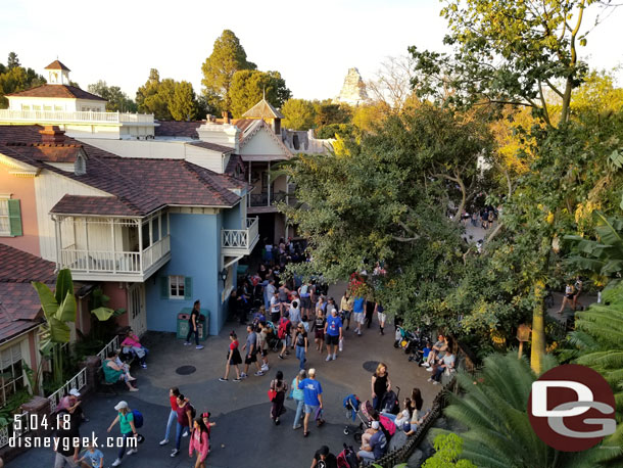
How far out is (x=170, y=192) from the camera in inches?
688

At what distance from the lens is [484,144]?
15.6 meters

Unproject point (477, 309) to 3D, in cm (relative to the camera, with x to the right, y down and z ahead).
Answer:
(398, 180, 1186)

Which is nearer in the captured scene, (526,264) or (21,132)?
(526,264)

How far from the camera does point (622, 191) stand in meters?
10.4

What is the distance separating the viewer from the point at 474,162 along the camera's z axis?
16.0 metres

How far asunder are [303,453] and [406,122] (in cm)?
1046

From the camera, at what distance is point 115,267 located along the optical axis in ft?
50.5

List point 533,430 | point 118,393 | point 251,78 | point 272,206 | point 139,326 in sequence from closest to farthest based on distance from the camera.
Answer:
point 533,430 → point 118,393 → point 139,326 → point 272,206 → point 251,78

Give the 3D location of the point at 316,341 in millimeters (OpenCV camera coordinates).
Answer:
(155, 3632, 16656)

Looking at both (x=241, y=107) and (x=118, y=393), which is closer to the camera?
(x=118, y=393)

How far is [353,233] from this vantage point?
1399 centimetres

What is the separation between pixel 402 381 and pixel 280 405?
4.20 meters

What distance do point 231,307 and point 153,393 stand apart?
6377mm

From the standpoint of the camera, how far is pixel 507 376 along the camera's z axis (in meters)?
9.45

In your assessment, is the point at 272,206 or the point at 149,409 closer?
the point at 149,409

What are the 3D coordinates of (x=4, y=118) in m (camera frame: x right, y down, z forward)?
(-19.16, -7.24, 30.84)

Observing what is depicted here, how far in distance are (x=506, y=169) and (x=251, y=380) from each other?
9519 mm

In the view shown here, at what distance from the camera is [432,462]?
800 cm

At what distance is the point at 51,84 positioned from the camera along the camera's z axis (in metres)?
36.2

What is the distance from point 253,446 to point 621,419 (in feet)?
23.8

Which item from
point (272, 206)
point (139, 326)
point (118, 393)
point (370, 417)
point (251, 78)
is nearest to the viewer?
point (370, 417)

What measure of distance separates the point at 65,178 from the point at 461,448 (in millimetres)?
13326
